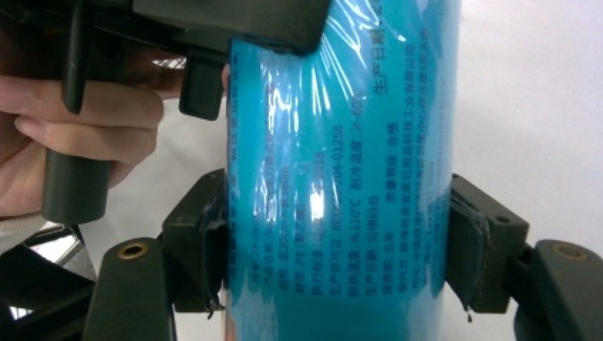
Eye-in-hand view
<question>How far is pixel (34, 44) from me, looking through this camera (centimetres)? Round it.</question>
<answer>11 cm</answer>
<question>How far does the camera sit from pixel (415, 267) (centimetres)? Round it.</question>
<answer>6 cm</answer>
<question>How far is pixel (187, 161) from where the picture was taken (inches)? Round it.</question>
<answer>10 in</answer>
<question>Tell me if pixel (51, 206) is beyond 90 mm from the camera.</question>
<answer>yes</answer>
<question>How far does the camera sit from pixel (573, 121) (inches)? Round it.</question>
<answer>6 in</answer>
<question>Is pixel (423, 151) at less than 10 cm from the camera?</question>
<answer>yes</answer>
